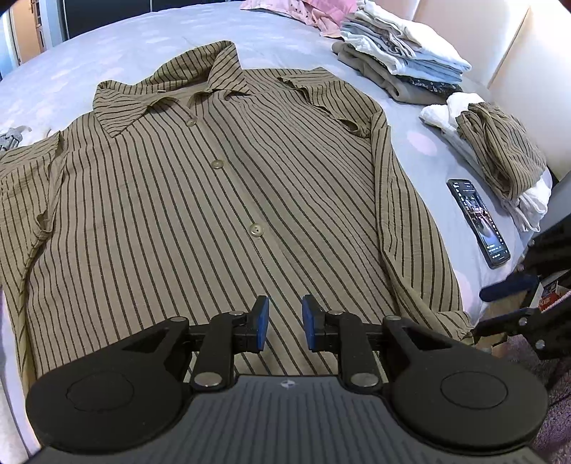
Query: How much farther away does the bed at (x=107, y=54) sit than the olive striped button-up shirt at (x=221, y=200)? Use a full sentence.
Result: The bed at (x=107, y=54) sits deeper in the scene than the olive striped button-up shirt at (x=221, y=200), by 226mm.
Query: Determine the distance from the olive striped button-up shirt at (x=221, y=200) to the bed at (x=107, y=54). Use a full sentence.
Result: From the olive striped button-up shirt at (x=221, y=200) to the bed at (x=107, y=54) it is 723mm.
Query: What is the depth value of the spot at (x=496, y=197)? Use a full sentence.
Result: The camera is separated from the spot at (x=496, y=197) by 385mm.
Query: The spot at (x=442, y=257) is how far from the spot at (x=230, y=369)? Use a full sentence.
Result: The spot at (x=230, y=369) and the spot at (x=442, y=257) are 288mm apart.
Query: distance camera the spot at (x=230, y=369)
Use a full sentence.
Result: The spot at (x=230, y=369) is at a depth of 65mm.
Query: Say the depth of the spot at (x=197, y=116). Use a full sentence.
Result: Looking through the camera, the spot at (x=197, y=116) is about 347mm away.
